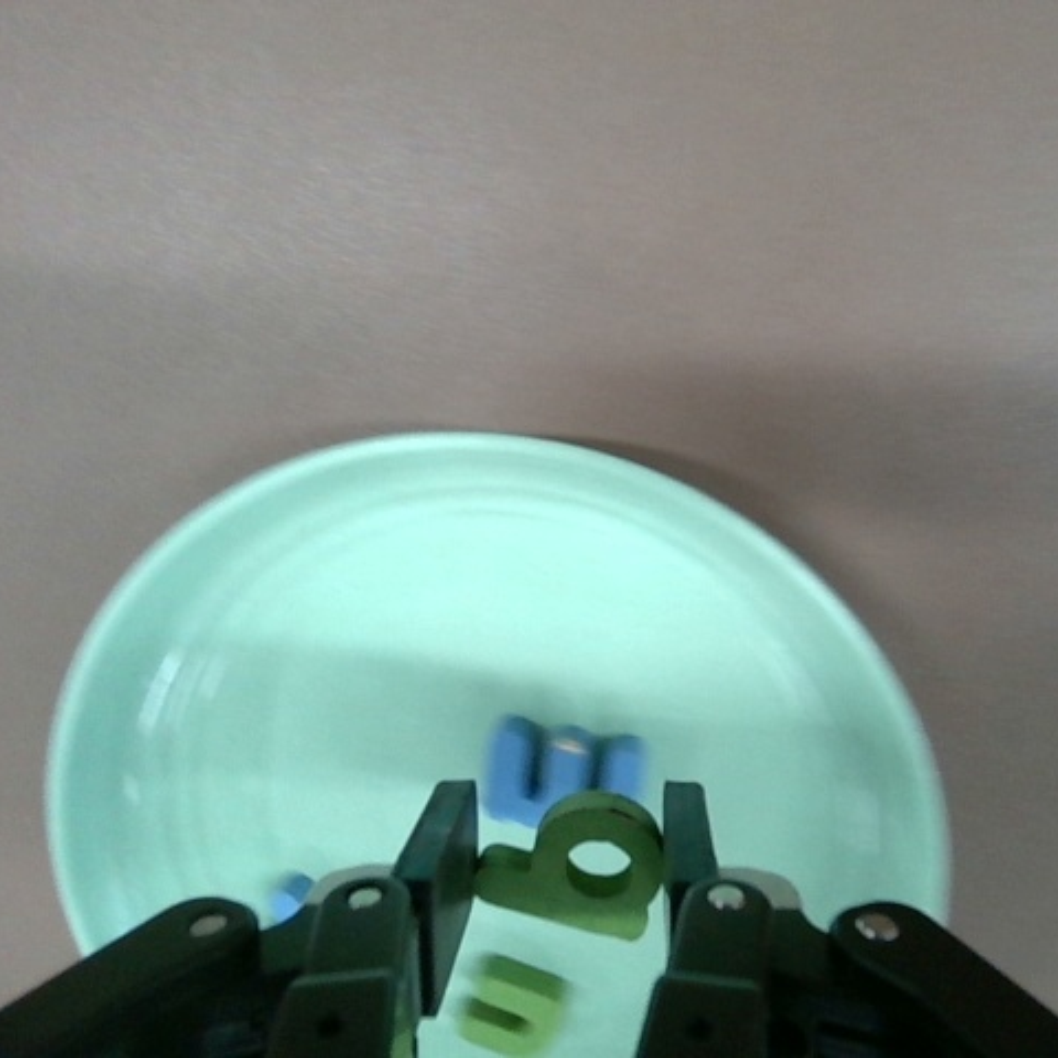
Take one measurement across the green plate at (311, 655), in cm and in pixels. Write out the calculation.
Physical size ≈ 17.5 cm
Edges: (63, 700), (889, 668)
Apparent size = √((889 - 63)² + (700 - 668)²) = 827 px
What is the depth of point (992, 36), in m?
0.169
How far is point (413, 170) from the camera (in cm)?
18.1
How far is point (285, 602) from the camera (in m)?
0.199
